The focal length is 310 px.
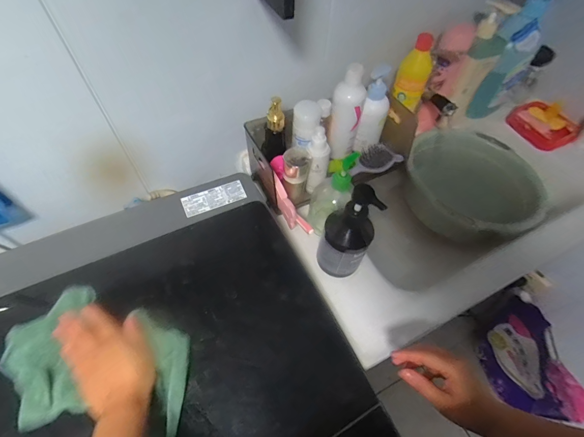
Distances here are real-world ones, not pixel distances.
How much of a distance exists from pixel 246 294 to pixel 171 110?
373 mm

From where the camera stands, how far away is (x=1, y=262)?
48.3cm

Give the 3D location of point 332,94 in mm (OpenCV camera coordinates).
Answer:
(78, -235, 588)

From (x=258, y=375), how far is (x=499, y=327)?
3.513 ft

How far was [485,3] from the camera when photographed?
612 mm

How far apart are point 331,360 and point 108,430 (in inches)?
10.39

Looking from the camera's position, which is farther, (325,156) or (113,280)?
(325,156)

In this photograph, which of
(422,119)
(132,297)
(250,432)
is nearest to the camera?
(250,432)

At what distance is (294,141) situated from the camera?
0.59 meters

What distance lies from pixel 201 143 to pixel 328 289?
388mm

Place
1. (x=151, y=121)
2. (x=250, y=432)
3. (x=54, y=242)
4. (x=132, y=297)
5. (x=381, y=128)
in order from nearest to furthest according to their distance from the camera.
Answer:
(x=250, y=432)
(x=132, y=297)
(x=54, y=242)
(x=151, y=121)
(x=381, y=128)

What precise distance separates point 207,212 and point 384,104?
1.325 feet

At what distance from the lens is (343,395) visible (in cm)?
40.5

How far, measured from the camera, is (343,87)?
0.56m

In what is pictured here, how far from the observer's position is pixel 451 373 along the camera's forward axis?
1.191 ft

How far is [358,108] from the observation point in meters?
0.58

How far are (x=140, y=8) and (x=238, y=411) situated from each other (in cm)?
58.9

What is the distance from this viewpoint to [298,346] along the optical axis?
0.43 metres

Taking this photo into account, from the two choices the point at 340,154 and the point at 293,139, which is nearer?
the point at 293,139

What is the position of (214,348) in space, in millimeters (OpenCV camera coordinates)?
(-105, 177, 422)

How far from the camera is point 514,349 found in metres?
1.06

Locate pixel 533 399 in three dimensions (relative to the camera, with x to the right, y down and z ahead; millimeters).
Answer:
(787, 588, 1010)
